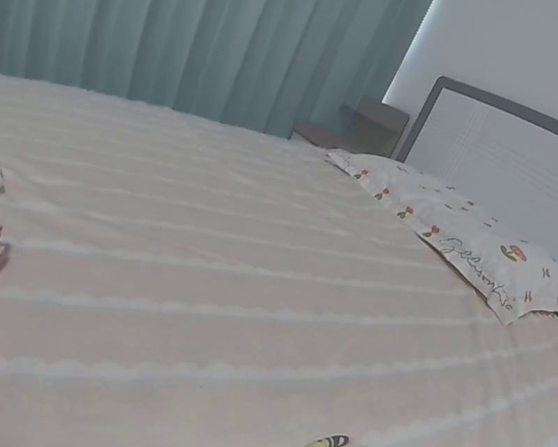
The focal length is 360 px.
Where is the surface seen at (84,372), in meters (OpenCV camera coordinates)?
(-0.139, 0.101, 0.223)

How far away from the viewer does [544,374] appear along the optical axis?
46.5 centimetres

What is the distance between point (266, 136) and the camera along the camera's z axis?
1.164 metres

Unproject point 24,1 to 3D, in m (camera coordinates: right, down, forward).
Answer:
(-0.831, -0.755, 0.964)

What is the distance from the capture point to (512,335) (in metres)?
0.544

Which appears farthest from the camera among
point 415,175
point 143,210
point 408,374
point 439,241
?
point 415,175

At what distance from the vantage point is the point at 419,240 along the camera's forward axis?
30.79 inches

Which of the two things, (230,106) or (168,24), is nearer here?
(168,24)

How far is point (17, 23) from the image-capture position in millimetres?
989

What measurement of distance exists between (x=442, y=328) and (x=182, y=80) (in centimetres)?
124.8

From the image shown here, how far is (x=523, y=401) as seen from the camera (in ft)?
1.242

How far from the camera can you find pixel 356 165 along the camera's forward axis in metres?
1.074

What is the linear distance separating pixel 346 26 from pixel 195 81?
69.9 cm

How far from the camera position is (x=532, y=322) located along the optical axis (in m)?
0.644

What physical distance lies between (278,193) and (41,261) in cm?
47.6

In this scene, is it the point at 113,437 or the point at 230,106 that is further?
the point at 230,106

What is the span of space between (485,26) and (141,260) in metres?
1.496

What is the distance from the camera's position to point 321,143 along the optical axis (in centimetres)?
153.7

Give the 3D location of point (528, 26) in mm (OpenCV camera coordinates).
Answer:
(857, -723, 1043)

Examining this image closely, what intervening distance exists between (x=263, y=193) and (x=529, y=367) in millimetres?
559

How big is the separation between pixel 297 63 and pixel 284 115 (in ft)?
0.774

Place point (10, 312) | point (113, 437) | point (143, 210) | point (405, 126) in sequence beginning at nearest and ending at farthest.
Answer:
point (113, 437) → point (10, 312) → point (143, 210) → point (405, 126)

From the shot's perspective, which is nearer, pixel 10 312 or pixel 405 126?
pixel 10 312
